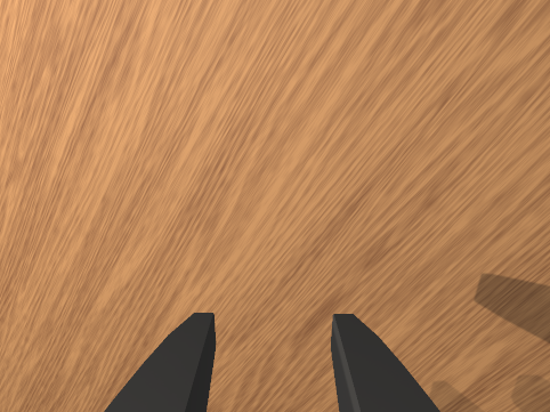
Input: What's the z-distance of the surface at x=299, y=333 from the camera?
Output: 0.267 metres
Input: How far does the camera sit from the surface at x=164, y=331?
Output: 0.301 metres
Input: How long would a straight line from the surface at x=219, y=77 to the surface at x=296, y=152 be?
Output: 0.058 metres
